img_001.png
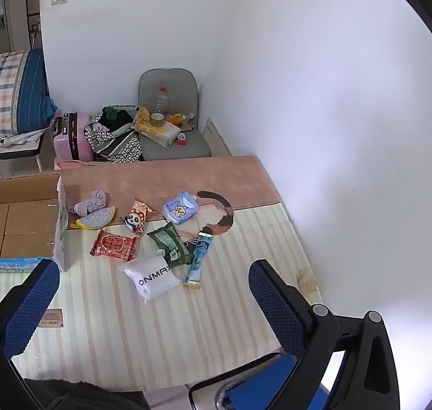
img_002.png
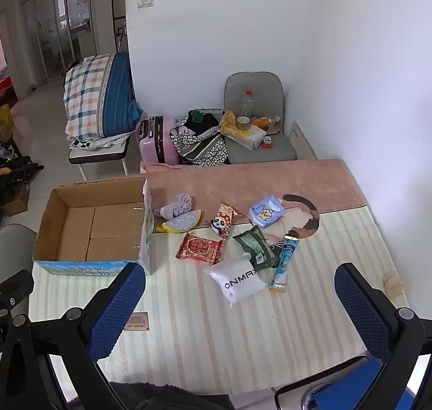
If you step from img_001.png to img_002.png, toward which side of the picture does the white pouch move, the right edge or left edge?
Right edge.
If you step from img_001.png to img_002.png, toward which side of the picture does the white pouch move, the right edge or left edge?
Right edge.
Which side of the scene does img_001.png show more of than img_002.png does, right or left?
Right.
